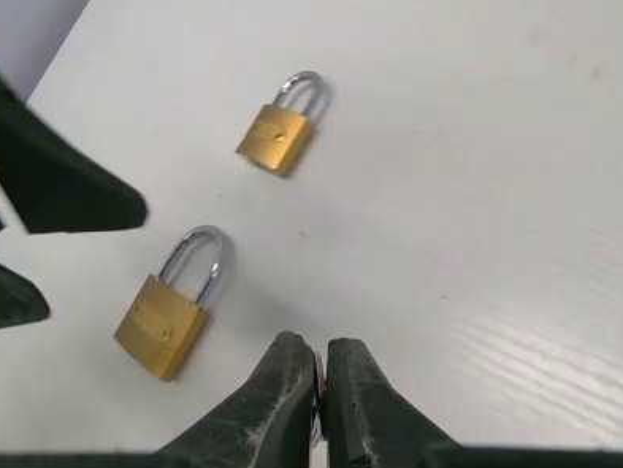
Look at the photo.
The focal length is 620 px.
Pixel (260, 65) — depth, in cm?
Around 47.7 cm.
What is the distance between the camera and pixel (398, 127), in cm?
I'd say 36.6 cm.
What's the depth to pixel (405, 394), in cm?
That's 29.0 cm.
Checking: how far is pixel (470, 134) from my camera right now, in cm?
The depth is 33.4 cm.
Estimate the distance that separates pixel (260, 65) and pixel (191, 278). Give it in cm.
Just about 17.1 cm.
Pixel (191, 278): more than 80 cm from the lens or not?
no
